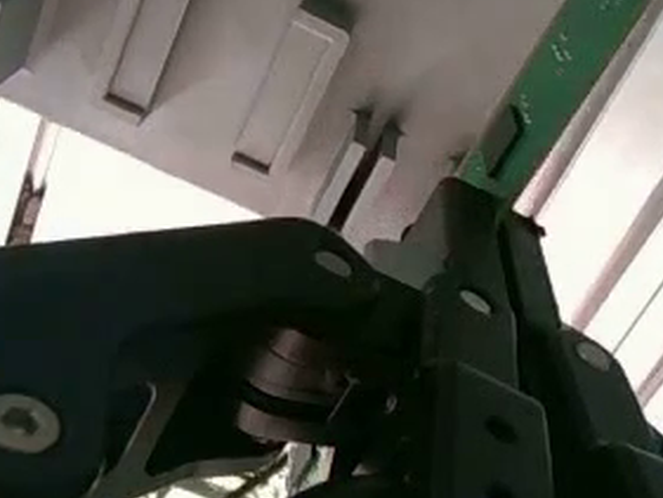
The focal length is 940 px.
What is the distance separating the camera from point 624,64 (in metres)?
0.29

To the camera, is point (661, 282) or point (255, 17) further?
point (661, 282)

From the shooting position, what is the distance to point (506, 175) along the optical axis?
0.17m

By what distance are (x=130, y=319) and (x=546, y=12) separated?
22.5 cm

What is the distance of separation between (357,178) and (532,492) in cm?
22.1

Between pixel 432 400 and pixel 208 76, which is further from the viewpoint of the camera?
pixel 208 76

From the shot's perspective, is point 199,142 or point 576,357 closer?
point 576,357

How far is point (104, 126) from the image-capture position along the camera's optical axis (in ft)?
1.04

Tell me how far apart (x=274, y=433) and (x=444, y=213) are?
0.06 metres

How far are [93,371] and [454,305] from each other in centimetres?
5.7

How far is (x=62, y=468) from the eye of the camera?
74mm

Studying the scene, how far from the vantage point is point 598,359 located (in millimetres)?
131

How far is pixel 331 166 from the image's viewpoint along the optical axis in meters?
0.31

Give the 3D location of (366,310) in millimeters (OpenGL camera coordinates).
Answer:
(5, -8, -120)

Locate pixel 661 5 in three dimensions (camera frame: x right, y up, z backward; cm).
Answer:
(10.3, 7.6, -28.6)

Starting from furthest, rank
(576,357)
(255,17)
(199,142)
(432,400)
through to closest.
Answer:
1. (199,142)
2. (255,17)
3. (576,357)
4. (432,400)

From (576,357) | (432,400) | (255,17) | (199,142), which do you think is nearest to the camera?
(432,400)

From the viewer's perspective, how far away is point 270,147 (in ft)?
1.00

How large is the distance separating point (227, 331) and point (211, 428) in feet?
0.05

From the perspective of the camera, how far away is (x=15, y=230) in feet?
1.15

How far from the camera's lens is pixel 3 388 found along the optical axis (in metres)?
0.08

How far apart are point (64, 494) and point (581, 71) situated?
12.0 centimetres

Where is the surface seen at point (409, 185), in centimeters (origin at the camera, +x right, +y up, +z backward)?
(2.6, 2.1, -31.5)
